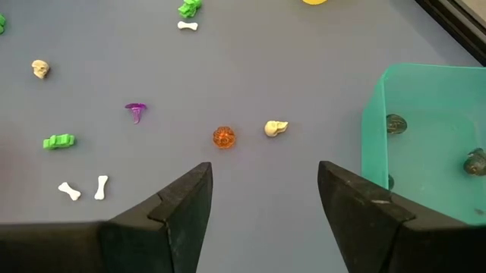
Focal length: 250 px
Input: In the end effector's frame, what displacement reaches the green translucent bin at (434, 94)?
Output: right 17.2 cm, up 1.0 cm, forward 13.6 cm
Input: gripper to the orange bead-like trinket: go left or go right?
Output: left
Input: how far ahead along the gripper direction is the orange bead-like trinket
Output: 14.6 cm
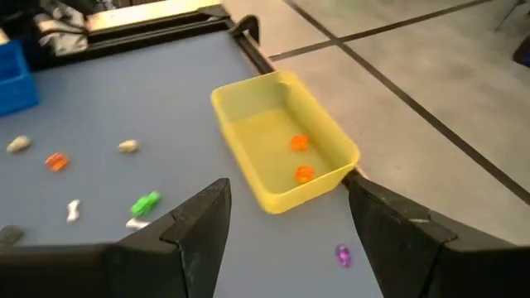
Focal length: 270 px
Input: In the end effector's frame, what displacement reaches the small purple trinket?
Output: right 8.0 cm, down 16.4 cm, forward 14.8 cm
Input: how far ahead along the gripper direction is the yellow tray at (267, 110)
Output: 34.0 cm
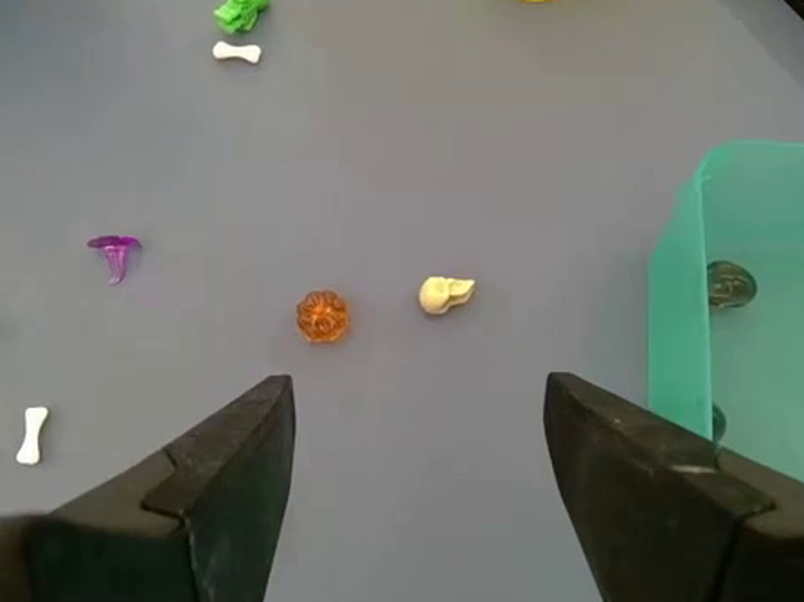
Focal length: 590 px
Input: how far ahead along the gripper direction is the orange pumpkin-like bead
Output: 14.5 cm
